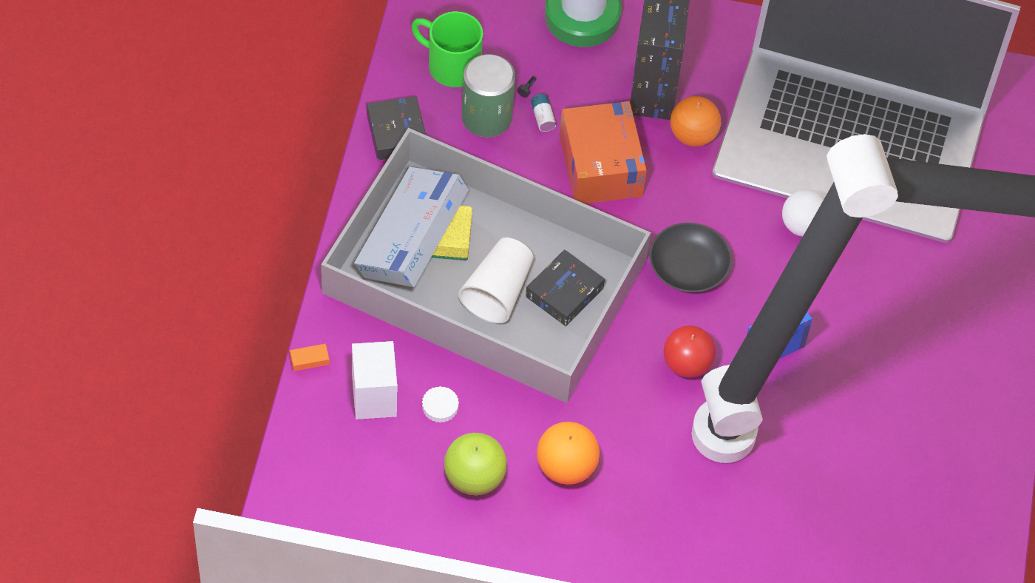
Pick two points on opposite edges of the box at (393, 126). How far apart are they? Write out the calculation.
True size ≈ 7.6 cm
Opposite edges: (371, 132), (422, 120)
Apparent size = √((422 - 371)² + (132 - 120)²) = 52 px
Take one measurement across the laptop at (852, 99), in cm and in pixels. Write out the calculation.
True size ≈ 37.1 cm
Opposite edges: (735, 99), (989, 99)
Apparent size = 989 - 735 = 254 px
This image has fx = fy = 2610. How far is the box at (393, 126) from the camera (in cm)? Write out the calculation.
Depth = focal length × true size / apparent size = 2610 × 7.6 / 52 = 381.5 cm
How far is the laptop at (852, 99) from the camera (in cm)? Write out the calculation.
Depth = focal length × true size / apparent size = 2610 × 37.1 / 254 = 381.2 cm
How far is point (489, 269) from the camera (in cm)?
358.9
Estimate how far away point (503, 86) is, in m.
3.711
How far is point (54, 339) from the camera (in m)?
4.364
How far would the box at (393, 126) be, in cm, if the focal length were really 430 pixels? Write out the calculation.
Depth = focal length × true size / apparent size = 430 × 7.6 / 52 = 62.8 cm
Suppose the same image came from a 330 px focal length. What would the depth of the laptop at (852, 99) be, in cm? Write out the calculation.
Depth = focal length × true size / apparent size = 330 × 37.1 / 254 = 48.2 cm
